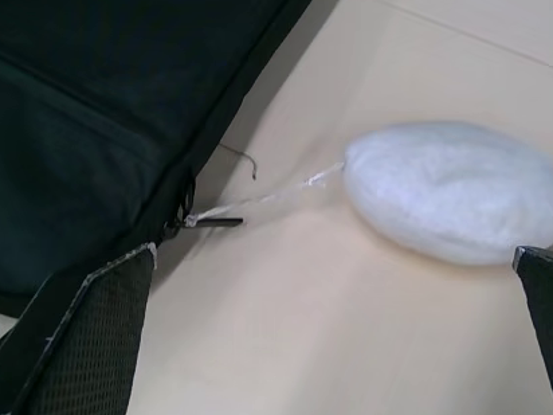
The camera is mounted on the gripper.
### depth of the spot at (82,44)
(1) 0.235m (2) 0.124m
1

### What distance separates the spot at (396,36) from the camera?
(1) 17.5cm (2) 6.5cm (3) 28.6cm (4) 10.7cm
3

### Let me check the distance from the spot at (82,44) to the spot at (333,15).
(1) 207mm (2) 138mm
2

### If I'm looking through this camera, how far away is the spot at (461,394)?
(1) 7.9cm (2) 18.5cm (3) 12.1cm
2

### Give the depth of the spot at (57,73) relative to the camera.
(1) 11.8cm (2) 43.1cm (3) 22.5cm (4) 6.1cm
3

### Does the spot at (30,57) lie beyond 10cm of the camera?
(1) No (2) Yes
2

